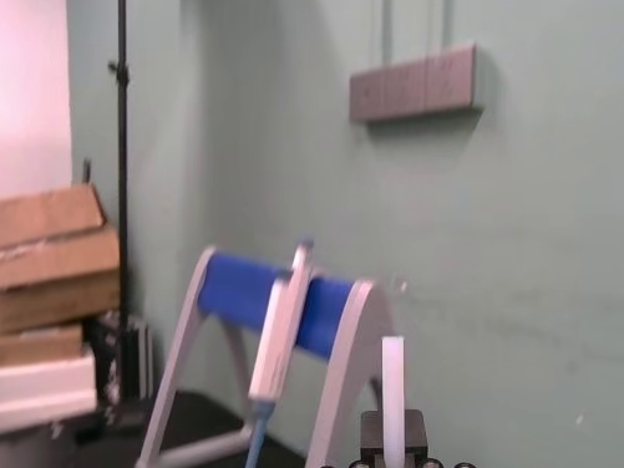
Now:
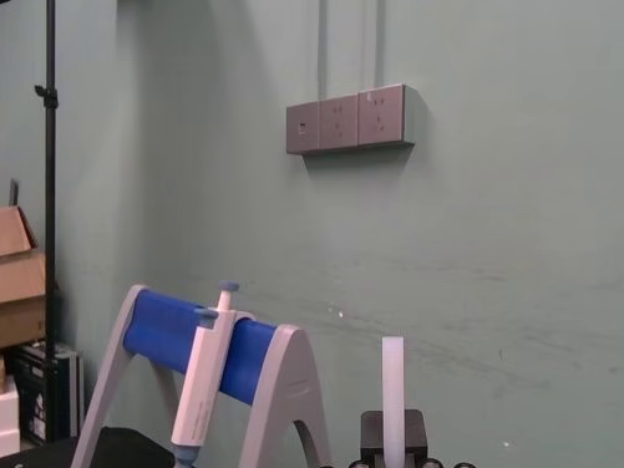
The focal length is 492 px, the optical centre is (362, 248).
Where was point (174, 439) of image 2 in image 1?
[252, 393]
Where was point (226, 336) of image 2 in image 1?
[301, 293]
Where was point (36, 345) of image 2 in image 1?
[109, 315]
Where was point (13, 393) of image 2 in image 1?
[90, 358]
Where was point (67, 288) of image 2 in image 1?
[136, 264]
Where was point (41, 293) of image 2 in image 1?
[115, 264]
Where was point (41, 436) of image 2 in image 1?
[114, 400]
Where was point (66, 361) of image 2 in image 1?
[136, 332]
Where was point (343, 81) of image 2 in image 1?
[408, 46]
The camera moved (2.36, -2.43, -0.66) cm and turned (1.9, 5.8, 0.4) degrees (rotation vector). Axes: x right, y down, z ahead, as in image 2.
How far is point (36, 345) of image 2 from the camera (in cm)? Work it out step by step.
In image 1: (109, 315)
Lens distortion: small
Without the rotation = (109, 315) rotated by (-1.9, -5.8, -0.4) degrees = (41, 338)
Parallax in y = 338 − 345 = -7 px, too small to triangulate
Depth by eye ≈ 160.6 cm
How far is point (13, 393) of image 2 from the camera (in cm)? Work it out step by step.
In image 1: (90, 358)
Lens distortion: small
Without the rotation = (90, 358) rotated by (-1.9, -5.8, -0.4) degrees = (19, 385)
Parallax in y = 385 − 393 = -8 px, too small to triangulate
Depth by eye ≈ 148.8 cm
